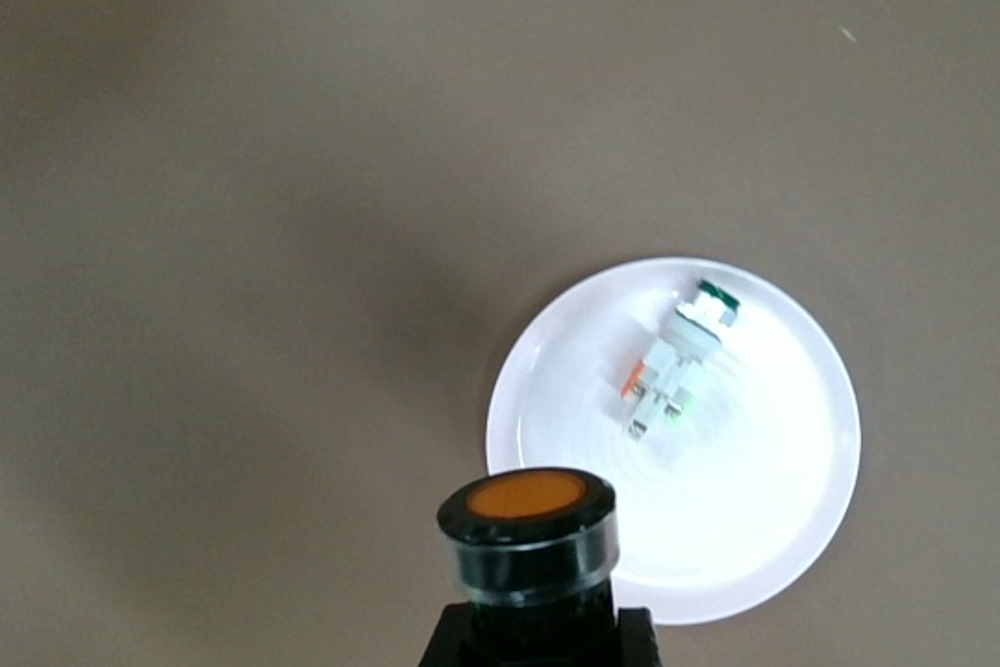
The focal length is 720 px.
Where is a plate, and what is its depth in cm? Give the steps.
Location: (732, 491)
Endpoints: (557, 298), (812, 560)
Size in the image = √((812 - 557)² + (560 - 298)²) = 366 px
Physical size ≈ 18.4 cm
Depth = focal length · physical size / size in the image = 720 · 18.4 / 366 = 36.2 cm
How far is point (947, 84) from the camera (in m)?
0.341
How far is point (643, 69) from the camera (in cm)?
34.6
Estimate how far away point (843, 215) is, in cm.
35.2
